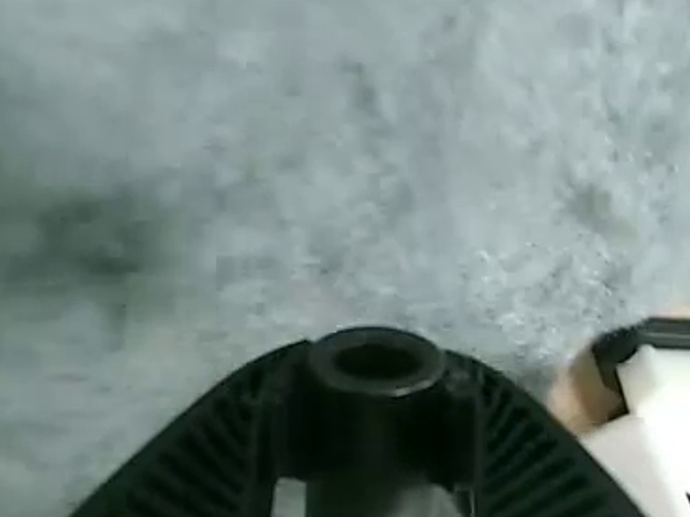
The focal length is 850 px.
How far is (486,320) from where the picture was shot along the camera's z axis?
0.187 metres

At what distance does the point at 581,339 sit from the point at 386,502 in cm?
9.2

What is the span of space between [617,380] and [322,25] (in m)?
0.114

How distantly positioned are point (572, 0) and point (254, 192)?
0.068 meters

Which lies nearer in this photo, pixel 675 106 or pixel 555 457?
pixel 555 457

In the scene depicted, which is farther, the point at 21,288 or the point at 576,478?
the point at 21,288

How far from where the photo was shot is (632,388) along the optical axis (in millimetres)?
195

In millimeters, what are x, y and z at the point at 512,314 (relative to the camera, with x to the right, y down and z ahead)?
(37, 13, 186)

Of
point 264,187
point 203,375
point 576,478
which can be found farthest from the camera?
point 203,375

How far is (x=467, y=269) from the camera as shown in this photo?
0.178 metres

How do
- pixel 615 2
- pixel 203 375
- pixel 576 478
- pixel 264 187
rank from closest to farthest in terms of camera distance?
pixel 576 478 → pixel 615 2 → pixel 264 187 → pixel 203 375

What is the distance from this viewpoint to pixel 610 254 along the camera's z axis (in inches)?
6.97

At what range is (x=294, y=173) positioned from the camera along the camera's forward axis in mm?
160

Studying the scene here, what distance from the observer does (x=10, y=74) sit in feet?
0.474

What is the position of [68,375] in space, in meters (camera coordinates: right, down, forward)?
(-0.059, 0.025, 0.189)

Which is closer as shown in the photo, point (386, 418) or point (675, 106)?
point (386, 418)

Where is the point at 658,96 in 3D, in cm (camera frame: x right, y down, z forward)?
(5.8, -3.0, 15.3)

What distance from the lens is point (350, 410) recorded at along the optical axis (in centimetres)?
11.1

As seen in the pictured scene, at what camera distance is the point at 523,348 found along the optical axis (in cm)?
19.4

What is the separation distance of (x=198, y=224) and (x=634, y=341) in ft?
0.335

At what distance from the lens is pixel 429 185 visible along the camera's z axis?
16.3 centimetres

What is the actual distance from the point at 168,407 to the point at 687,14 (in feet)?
0.450

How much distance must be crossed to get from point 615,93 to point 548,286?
48 millimetres
